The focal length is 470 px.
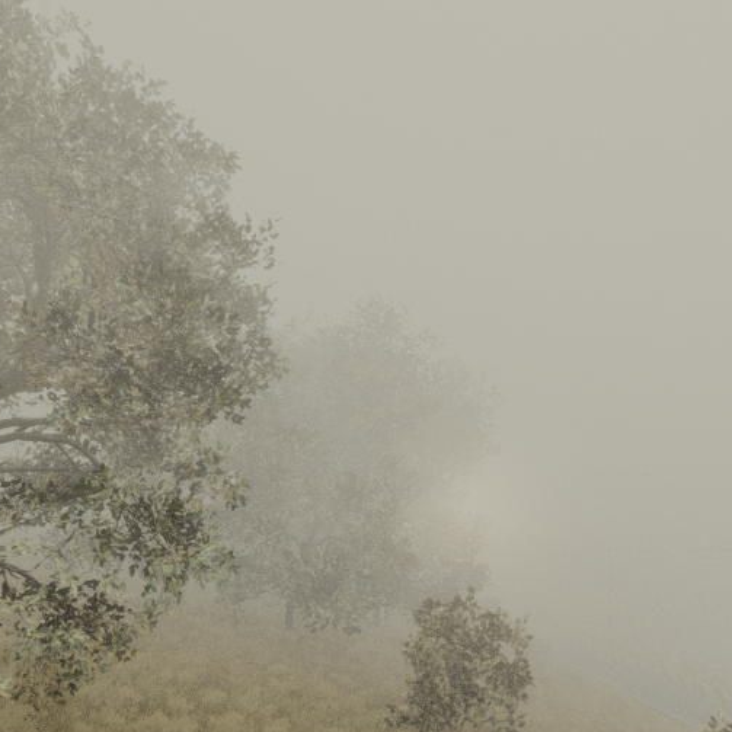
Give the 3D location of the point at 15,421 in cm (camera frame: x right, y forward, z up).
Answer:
(-625, 802, -101)

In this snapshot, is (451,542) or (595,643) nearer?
(451,542)

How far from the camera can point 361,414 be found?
23.5 meters

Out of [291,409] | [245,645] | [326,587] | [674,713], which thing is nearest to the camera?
[245,645]

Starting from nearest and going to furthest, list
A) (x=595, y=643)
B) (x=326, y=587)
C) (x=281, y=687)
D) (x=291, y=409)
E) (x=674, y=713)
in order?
1. (x=281, y=687)
2. (x=326, y=587)
3. (x=291, y=409)
4. (x=674, y=713)
5. (x=595, y=643)

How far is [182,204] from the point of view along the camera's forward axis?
951 centimetres

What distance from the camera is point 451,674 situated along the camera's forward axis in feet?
38.9

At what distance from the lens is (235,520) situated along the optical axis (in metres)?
22.0

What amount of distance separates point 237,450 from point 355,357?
7094 mm

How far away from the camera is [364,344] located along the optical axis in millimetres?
24546

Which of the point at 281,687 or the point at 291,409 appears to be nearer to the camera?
the point at 281,687

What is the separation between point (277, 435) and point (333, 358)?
5.03 meters

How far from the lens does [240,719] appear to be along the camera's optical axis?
32.3 feet

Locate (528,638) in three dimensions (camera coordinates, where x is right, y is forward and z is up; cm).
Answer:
(396, 1151, -672)

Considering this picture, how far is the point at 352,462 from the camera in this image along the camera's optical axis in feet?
89.8

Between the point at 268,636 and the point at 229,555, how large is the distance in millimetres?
14923

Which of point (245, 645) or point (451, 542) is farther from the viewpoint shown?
point (451, 542)

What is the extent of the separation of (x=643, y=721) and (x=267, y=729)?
19546mm

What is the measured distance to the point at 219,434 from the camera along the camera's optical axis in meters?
23.0

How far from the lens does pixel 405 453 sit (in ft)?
113

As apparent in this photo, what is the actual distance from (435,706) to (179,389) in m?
9.81

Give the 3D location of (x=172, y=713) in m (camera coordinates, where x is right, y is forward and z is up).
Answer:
(-4.18, 9.72, -7.49)
